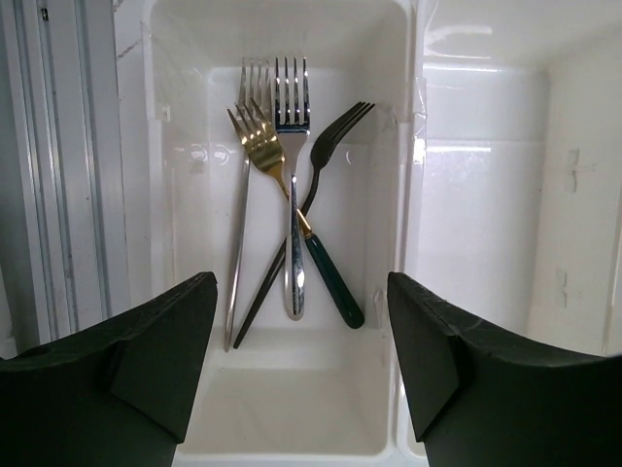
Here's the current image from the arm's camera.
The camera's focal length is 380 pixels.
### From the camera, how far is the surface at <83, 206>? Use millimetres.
314

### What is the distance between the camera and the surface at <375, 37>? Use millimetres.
225

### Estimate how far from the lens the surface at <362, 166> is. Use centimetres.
29.0

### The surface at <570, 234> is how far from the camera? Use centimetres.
26.6

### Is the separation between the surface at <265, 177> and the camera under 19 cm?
No

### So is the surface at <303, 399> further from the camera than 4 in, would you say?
Yes

